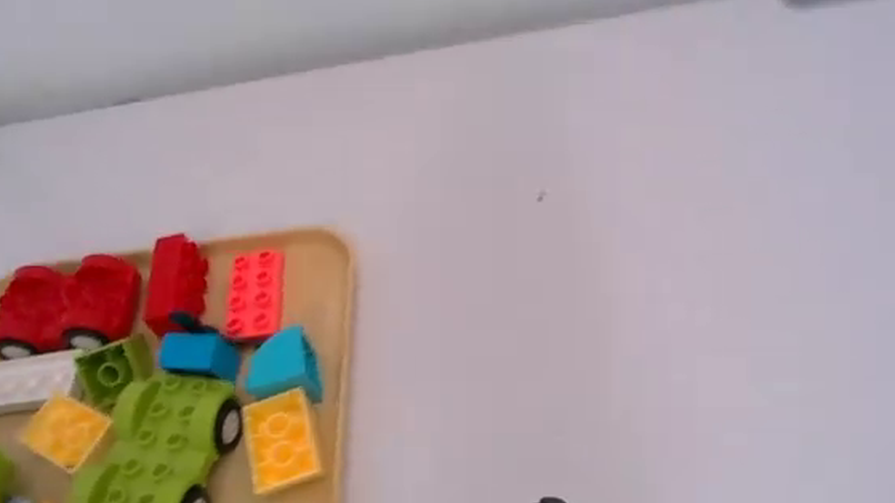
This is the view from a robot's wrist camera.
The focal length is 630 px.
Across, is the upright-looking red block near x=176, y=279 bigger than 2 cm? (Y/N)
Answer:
Y
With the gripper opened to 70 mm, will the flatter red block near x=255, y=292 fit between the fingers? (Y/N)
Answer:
Y
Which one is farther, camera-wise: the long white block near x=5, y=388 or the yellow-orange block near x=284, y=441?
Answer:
the long white block
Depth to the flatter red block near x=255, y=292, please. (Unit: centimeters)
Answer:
38 cm
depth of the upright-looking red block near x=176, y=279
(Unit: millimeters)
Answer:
367 mm
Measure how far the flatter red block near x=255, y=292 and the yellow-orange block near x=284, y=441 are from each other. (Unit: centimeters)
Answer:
11 cm
